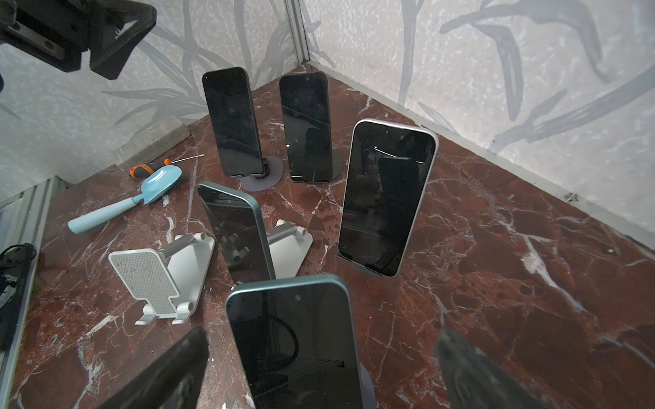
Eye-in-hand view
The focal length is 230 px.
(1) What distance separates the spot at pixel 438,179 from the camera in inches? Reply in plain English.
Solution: Around 14 in.
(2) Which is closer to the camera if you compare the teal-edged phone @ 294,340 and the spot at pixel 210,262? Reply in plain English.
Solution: The teal-edged phone @ 294,340 is nearer.
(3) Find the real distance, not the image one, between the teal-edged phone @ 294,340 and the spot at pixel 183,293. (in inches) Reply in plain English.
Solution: The distance is about 10 in.
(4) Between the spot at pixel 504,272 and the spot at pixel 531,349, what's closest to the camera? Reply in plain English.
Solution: The spot at pixel 531,349 is closest.
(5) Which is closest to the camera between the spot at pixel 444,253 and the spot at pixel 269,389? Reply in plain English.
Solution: Going with the spot at pixel 269,389.
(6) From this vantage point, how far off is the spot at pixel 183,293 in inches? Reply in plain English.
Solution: 12 in or so.
